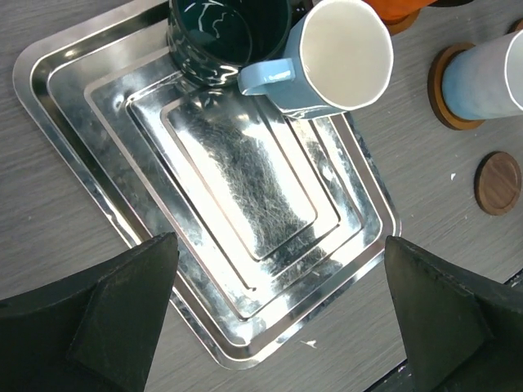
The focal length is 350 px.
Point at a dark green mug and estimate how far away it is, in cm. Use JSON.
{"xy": [226, 33], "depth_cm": 32.9}
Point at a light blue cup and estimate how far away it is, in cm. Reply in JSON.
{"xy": [328, 79], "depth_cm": 30.2}
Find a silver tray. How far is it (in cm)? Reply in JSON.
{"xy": [193, 163], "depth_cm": 33.5}
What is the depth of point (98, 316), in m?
0.087
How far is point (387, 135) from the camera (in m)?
0.420
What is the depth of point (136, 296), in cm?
10.8
